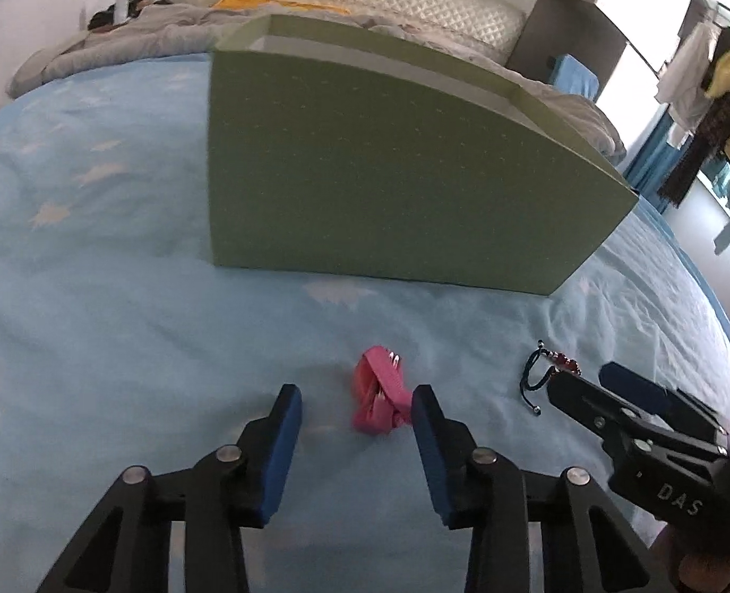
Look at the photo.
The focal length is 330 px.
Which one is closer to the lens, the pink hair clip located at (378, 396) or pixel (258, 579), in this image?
Pixel (258, 579).
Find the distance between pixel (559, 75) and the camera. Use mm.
~1119 millimeters.
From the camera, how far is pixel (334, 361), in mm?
~136 millimeters.
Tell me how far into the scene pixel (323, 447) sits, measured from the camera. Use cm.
~11.1 centimeters.
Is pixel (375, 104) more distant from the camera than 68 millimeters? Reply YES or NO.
YES.
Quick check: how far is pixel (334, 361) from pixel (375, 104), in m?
~0.102 meters.
